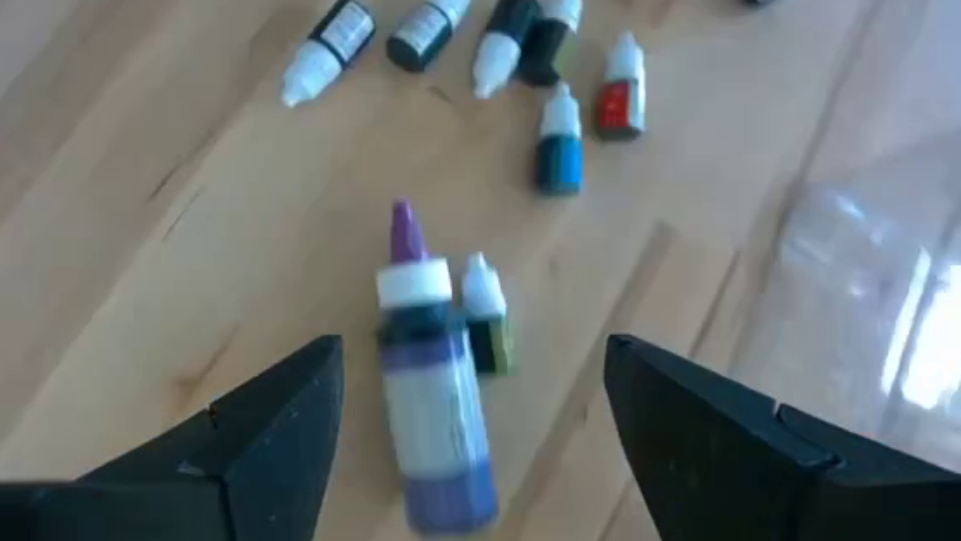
### What would you say the width of the purple-tipped bottle at pixel (430,385) is?
Looks like 1.3 inches.

### Longest side of the purple-tipped bottle at pixel (430,385) — how long?
4.8 inches.

### Estimate the camera's range to the small green-labelled bottle at pixel (485,318).
It's 8.9 inches away.

